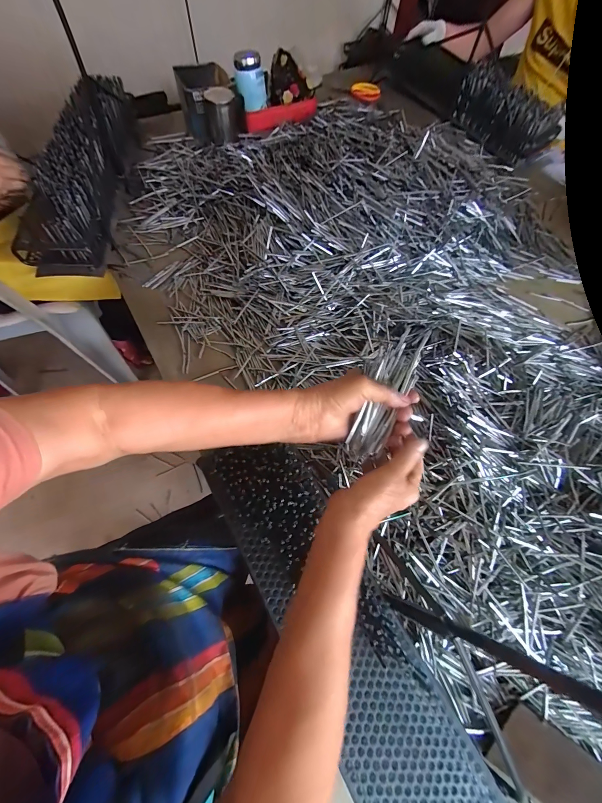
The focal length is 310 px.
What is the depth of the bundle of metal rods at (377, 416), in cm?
35.1
